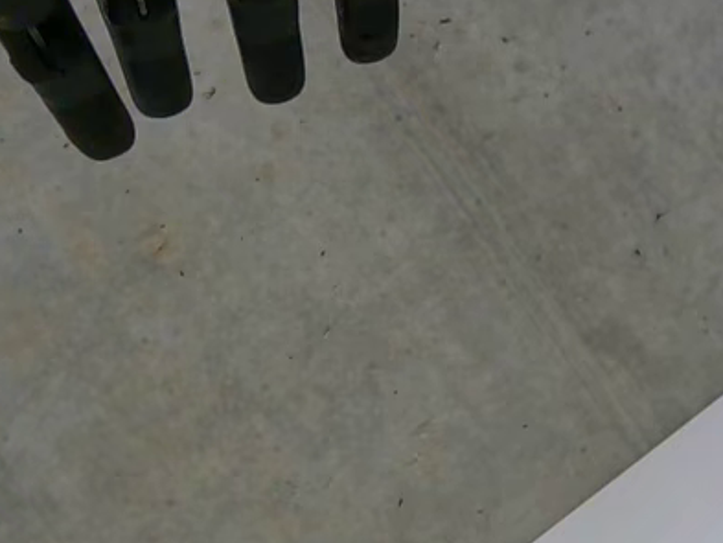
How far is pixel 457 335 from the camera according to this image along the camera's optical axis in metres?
0.638

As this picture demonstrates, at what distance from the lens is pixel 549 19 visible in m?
0.673

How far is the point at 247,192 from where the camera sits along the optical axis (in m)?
0.643

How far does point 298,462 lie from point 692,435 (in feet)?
1.134

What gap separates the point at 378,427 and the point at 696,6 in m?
0.489

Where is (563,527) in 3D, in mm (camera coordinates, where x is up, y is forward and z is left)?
(-224, 609, -178)

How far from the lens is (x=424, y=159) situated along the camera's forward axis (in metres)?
0.654

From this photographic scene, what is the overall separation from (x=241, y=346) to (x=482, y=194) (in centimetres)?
25.3

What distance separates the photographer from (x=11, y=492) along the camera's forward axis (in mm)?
607

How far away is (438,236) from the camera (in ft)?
2.122

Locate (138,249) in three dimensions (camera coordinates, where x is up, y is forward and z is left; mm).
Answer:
(18, 633, 191)

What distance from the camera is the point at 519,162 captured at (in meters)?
0.658

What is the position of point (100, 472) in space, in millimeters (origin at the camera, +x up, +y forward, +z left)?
(-172, 612, 223)

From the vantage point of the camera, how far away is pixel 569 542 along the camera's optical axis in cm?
58.1

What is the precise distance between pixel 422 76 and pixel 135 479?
1.423 feet

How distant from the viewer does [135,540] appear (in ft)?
1.992

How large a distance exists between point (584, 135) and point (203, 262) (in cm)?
36.0

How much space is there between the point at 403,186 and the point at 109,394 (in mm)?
313
